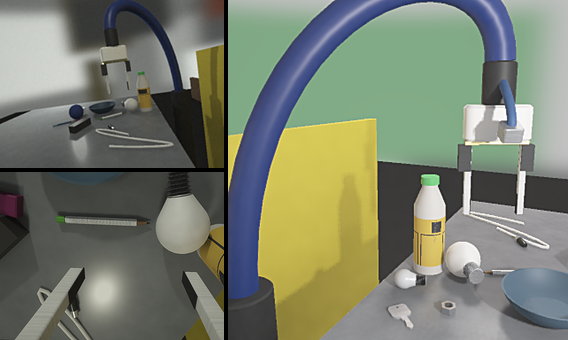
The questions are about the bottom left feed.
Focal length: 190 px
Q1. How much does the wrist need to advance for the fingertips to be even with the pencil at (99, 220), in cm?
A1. 9.4 cm.

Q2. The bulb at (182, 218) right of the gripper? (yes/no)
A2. Yes.

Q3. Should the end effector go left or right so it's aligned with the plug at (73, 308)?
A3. Left.

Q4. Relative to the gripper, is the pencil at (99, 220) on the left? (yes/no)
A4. Yes.

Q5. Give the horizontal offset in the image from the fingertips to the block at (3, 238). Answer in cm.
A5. 15.4 cm left.

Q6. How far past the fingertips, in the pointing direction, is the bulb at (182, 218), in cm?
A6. 4.8 cm.

